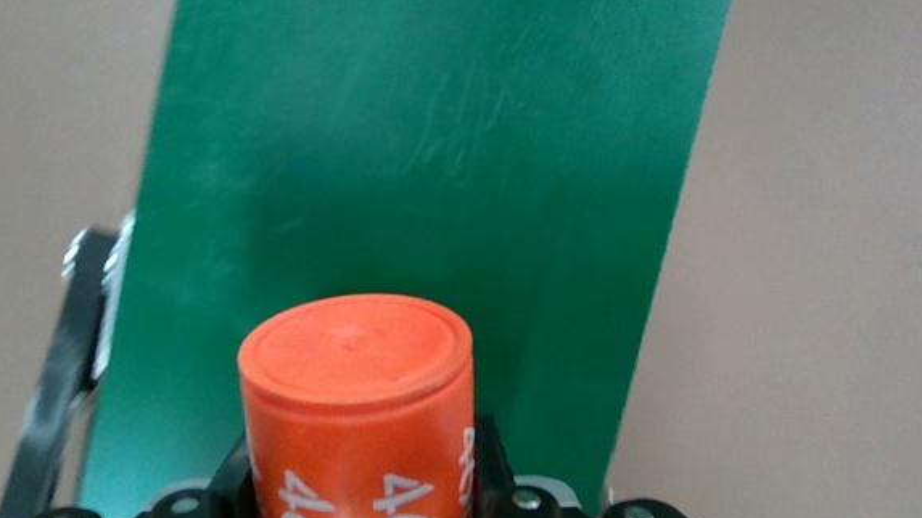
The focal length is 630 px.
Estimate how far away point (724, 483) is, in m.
0.266
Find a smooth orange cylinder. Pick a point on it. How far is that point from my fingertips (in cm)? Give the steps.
Where the fingertips would meet: at (374, 446), depth ~ 16.4 cm
Smooth orange cylinder: at (358, 438), depth ~ 10.3 cm
Forward = object depth - fingertip depth = 10.3 - 16.4 = -6.1 cm
Right of the fingertips ~ 0.1 cm
Down from the fingertips ~ -2.5 cm
Distance = sqrt(forward**2 + right**2 + down**2) = sqrt((-6.1)**2 + 0.1**2 + (-2.5)**2) = 6.6 cm
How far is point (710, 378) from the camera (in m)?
0.261
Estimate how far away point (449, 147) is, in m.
0.169
